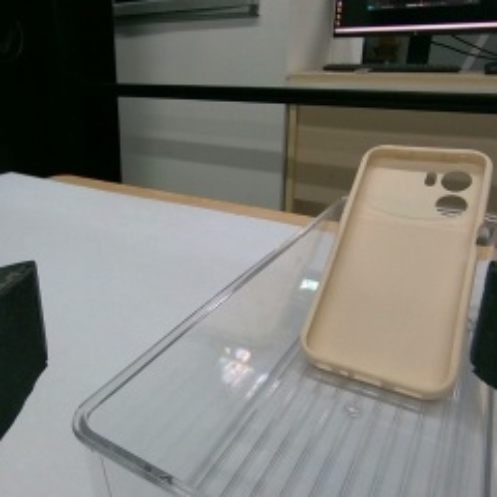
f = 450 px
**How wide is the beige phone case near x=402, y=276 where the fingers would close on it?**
3.1 inches.

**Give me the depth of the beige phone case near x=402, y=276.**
10.3 inches.

